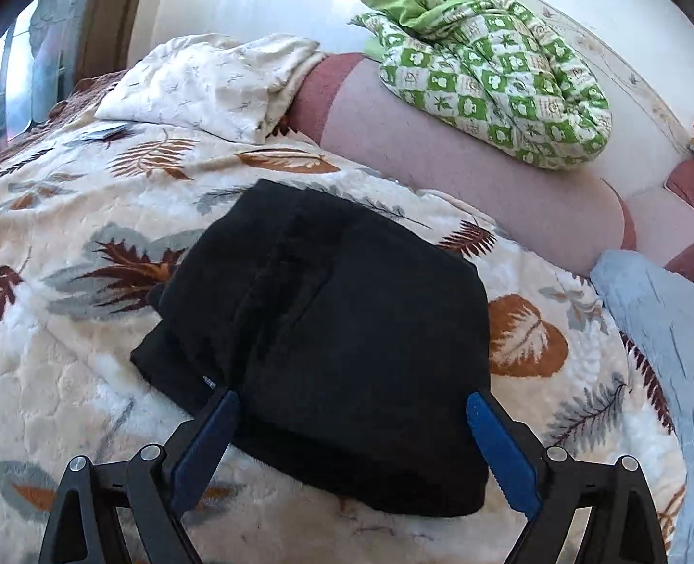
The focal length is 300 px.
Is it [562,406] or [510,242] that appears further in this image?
[510,242]

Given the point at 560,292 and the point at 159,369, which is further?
the point at 560,292

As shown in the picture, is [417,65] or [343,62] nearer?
[417,65]

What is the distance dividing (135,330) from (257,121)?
384mm

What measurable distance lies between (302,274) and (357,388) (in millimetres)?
66

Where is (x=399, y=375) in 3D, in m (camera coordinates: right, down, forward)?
(0.023, 0.041, 0.123)

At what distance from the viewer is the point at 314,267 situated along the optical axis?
15.7 centimetres

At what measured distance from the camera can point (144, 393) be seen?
4.63 inches

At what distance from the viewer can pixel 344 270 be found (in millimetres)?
162

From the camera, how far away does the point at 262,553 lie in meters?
0.081

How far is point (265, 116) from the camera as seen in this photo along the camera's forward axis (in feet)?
1.414

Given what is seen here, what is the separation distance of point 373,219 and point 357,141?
33.9 centimetres

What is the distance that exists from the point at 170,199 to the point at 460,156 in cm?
42.8

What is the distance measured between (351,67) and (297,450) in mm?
586

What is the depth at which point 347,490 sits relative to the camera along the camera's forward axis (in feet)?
0.355

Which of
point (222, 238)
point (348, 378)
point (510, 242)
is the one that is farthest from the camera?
point (510, 242)

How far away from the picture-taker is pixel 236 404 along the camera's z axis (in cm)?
10.2

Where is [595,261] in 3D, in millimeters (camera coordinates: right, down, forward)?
(487, -53, 430)

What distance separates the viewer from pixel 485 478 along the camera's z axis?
0.105m

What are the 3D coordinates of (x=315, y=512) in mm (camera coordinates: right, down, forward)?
(-15, 103, 103)

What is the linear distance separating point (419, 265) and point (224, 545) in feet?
0.603

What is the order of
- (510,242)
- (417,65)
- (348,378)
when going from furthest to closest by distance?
(510,242), (417,65), (348,378)

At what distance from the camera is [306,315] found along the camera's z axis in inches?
5.33
